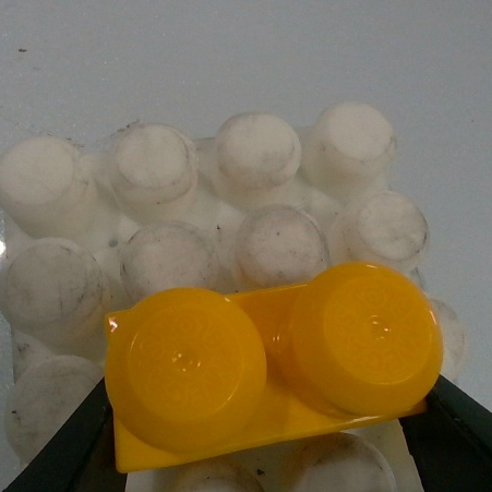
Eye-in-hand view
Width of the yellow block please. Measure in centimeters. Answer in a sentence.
The width across the yellow block works out to 2.8 cm.
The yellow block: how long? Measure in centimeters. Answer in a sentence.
End to end, the yellow block spans about 5.7 cm.
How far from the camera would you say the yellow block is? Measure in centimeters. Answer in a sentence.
By my estimate, the yellow block is 6.9 cm from the camera.
